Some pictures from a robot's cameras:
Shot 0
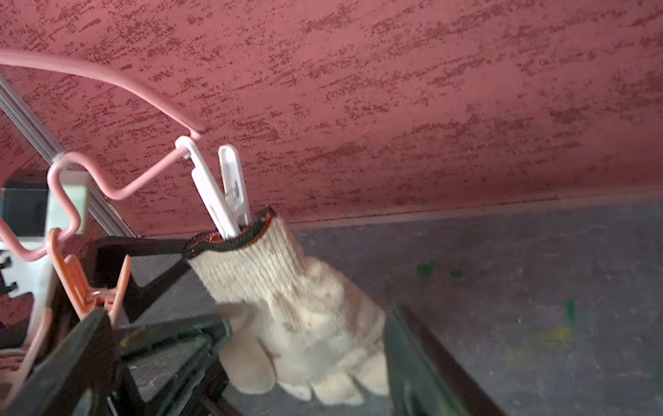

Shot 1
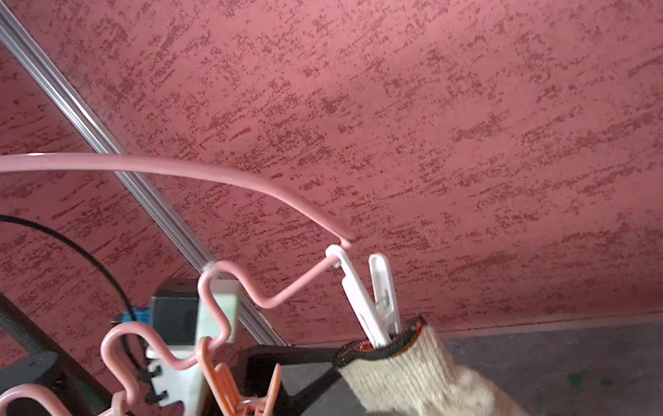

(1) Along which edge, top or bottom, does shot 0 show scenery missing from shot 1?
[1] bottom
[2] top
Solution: 1
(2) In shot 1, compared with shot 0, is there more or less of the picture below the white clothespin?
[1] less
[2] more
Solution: 1
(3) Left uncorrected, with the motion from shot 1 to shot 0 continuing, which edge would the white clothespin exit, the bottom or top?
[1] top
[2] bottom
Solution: 1
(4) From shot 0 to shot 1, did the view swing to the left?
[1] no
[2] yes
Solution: 2
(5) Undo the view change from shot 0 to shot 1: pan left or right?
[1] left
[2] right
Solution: 2
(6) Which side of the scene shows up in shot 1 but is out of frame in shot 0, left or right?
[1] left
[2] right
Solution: 1
